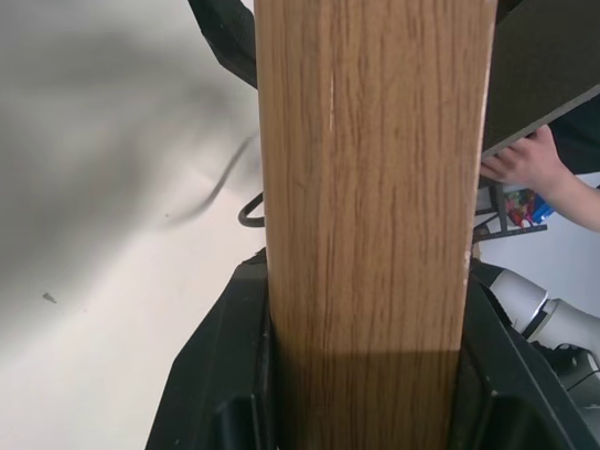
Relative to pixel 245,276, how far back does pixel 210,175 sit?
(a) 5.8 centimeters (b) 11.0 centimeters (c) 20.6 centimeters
c

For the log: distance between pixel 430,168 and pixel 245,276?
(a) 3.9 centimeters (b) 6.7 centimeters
a

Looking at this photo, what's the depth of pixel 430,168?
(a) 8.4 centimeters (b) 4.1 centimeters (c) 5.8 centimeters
c

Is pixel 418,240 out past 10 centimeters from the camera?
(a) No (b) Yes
a

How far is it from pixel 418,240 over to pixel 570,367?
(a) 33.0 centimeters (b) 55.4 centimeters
a

